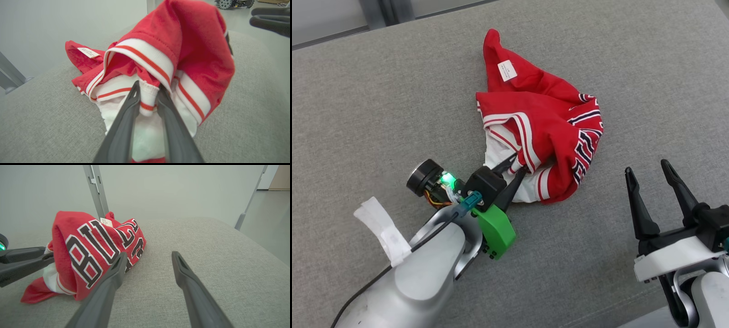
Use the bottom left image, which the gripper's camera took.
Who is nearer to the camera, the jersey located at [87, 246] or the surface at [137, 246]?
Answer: The jersey located at [87, 246].
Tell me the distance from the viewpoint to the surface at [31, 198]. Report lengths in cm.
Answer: Approximately 62.6 centimeters.
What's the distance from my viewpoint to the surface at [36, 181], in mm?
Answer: Approximately 580 millimeters.
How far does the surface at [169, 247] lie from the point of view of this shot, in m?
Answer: Approximately 0.276 meters.
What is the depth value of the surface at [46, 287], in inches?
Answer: Approximately 7.0 inches.
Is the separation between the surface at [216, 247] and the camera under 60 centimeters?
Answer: Yep.
